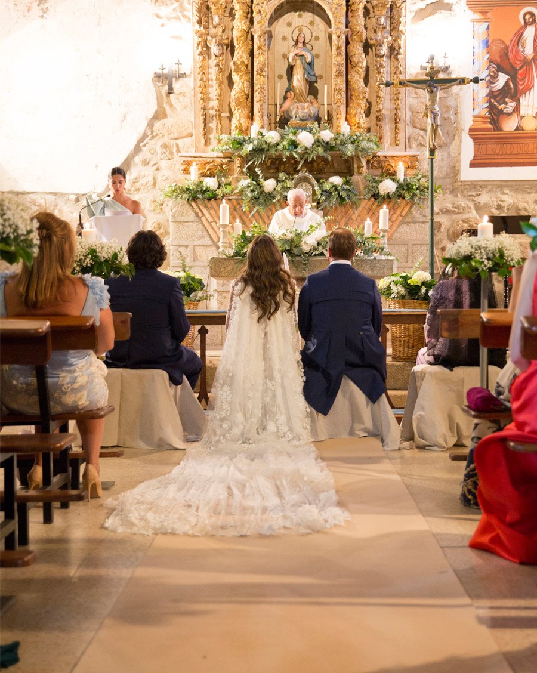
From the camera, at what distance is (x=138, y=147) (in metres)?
11.0

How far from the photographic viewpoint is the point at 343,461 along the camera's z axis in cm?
512

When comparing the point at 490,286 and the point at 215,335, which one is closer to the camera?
the point at 490,286

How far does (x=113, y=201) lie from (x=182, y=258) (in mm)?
1031

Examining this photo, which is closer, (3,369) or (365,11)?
(3,369)

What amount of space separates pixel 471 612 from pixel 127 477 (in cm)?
259

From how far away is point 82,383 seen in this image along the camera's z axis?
13.5 feet

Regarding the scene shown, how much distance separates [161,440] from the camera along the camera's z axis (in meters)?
5.62

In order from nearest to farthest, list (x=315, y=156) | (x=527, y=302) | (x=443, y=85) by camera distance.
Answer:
(x=527, y=302)
(x=443, y=85)
(x=315, y=156)

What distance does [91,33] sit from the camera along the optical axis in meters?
10.9

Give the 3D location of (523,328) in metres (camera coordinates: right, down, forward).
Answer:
(0.92, -0.03, 2.91)

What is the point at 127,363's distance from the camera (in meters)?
5.76

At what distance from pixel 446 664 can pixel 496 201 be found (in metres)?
9.42

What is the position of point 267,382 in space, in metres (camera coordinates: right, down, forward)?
(-0.01, 0.31, 5.54)

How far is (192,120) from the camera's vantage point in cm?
1096

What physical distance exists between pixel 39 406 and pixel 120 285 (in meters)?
1.93

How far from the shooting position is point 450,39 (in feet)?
35.7

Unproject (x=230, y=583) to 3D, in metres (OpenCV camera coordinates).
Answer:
(-0.15, 0.94, 3.08)

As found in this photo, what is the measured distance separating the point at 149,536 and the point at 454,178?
339 inches

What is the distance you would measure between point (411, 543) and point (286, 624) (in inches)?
39.6

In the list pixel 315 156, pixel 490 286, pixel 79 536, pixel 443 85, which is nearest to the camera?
pixel 79 536

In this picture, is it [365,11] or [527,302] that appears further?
[365,11]

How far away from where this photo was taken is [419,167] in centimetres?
1090
